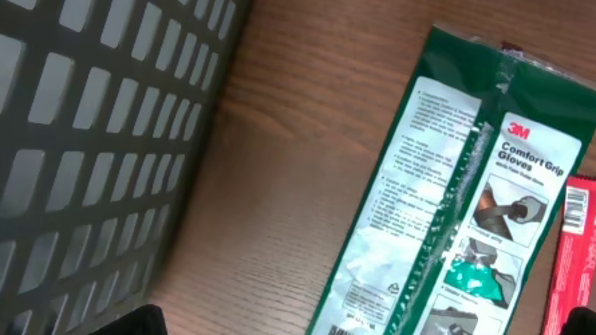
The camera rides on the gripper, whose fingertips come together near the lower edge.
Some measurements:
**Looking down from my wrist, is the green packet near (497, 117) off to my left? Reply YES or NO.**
NO

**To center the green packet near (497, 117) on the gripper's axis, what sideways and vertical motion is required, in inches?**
right 4.0 inches and down 1.1 inches

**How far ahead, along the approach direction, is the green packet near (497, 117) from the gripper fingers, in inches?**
9.2 inches

